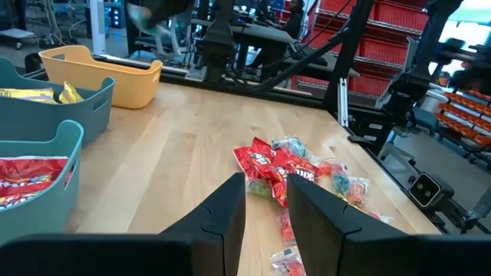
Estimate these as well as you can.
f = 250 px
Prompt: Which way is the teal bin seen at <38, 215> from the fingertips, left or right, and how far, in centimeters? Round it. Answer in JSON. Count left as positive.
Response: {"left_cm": 17}

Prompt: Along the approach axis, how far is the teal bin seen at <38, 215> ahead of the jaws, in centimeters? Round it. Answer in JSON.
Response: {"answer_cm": 6}

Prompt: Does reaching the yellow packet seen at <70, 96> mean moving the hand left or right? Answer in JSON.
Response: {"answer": "left"}

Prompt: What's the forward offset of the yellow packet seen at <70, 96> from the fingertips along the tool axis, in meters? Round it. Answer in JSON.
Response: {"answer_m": 0.28}

